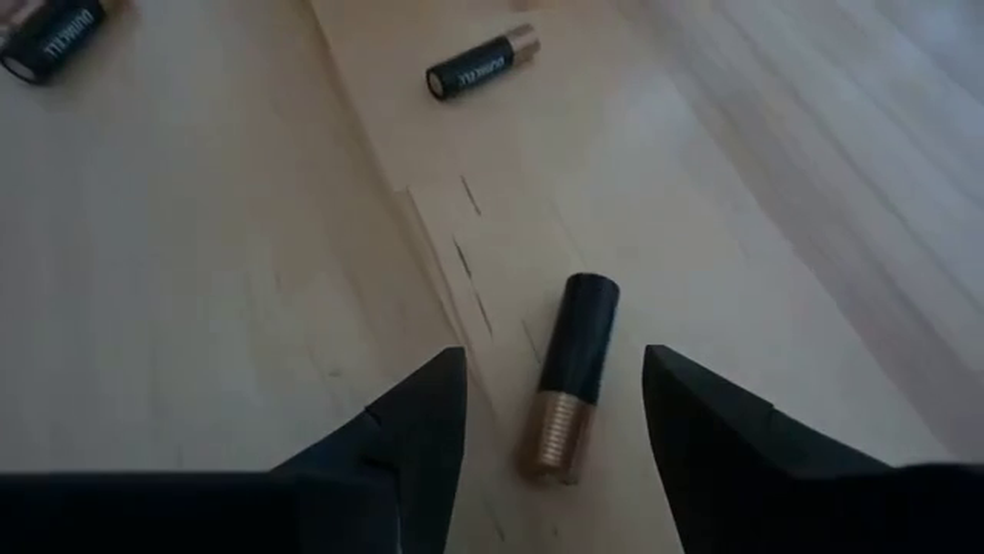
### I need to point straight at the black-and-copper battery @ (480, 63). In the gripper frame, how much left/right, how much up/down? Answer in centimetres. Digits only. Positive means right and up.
-1.6, 6.5

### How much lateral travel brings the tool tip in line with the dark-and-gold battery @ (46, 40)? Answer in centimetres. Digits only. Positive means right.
-13.6

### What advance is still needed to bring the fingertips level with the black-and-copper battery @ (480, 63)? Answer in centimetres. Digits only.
8.2

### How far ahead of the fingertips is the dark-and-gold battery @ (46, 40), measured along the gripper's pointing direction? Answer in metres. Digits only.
0.057

